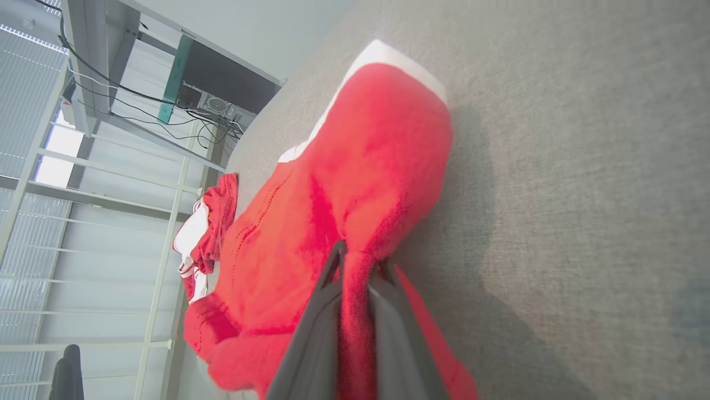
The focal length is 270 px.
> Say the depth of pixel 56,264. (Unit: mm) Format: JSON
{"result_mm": 1562}
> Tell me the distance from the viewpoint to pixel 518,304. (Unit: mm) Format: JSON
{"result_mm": 94}
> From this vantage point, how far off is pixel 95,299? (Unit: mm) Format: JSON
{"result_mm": 1661}
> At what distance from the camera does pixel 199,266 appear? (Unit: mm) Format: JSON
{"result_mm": 450}
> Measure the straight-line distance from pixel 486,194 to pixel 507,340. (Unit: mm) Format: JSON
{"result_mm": 55}
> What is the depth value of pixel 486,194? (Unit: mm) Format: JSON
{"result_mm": 111}
